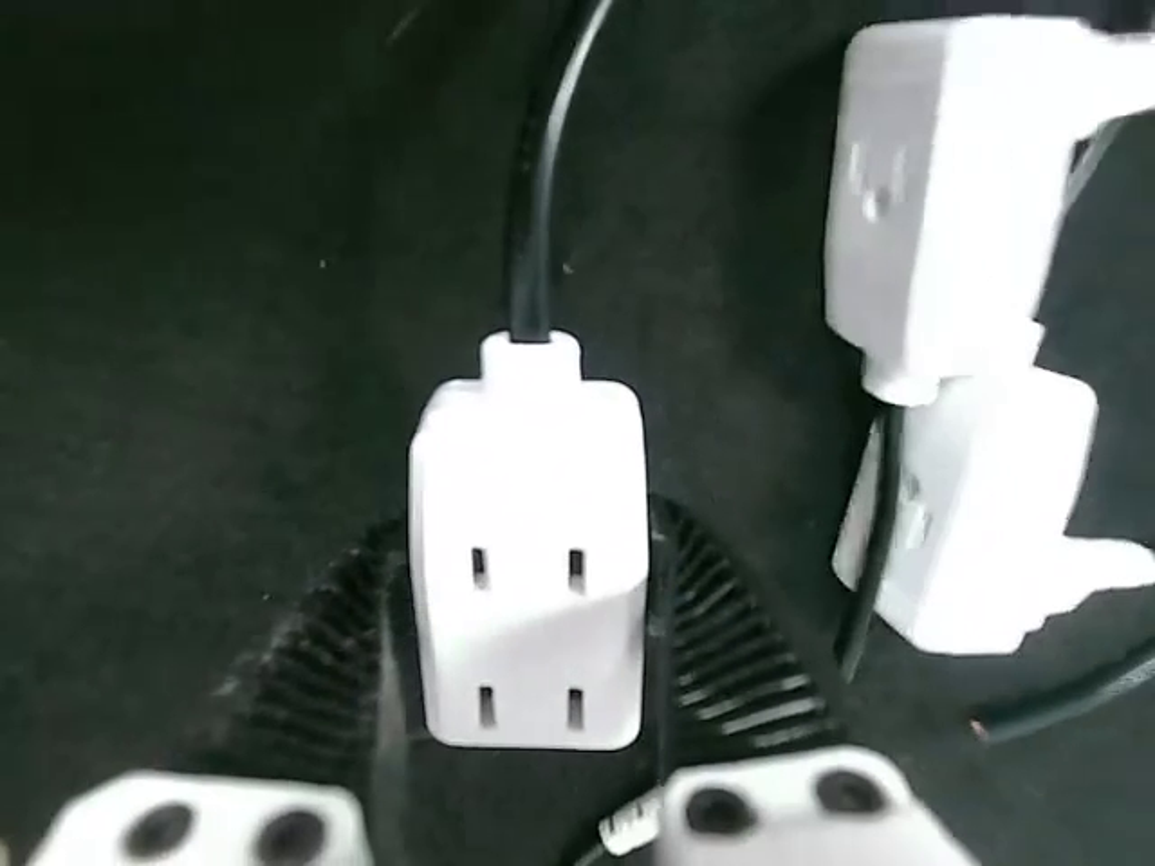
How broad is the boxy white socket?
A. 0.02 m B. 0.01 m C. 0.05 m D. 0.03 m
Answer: D
